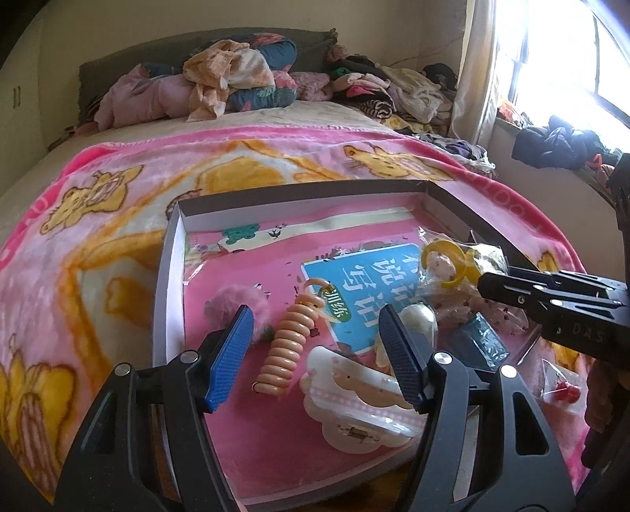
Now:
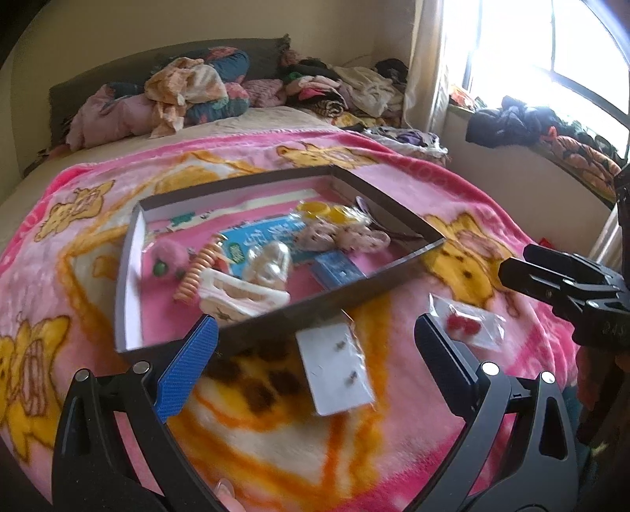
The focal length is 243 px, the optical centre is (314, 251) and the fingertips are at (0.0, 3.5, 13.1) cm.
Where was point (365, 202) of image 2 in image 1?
[475, 235]
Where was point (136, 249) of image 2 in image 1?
[175, 276]
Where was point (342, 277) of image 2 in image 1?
[497, 363]
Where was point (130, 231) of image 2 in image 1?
[166, 247]
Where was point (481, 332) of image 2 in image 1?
[579, 400]
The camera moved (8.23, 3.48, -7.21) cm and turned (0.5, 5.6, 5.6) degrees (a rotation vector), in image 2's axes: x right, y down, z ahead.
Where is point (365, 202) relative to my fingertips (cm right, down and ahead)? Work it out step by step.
Same point in image 1: (475, 235)
Lens distortion: too large to triangulate
Depth ≈ 30.9 cm
Right of the camera ≈ 6.7 cm
Down from the camera ≈ -6.4 cm
Offset = (right, down, depth) - fingertips = (6.7, -6.4, 30.9) - (0.0, 3.5, 13.1) = (6.7, -9.9, 17.8) cm
Between the fingers? no
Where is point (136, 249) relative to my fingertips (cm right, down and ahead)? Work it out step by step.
Same point in image 1: (175, 276)
Lens distortion: too large to triangulate
Depth ≈ 21.1 cm
Right of the camera ≈ -19.1 cm
Down from the camera ≈ -0.2 cm
Offset = (right, down, depth) - fingertips = (-19.1, -0.2, 21.1) - (0.0, 3.5, 13.1) = (-19.1, -3.7, 8.0) cm
Between the fingers? no
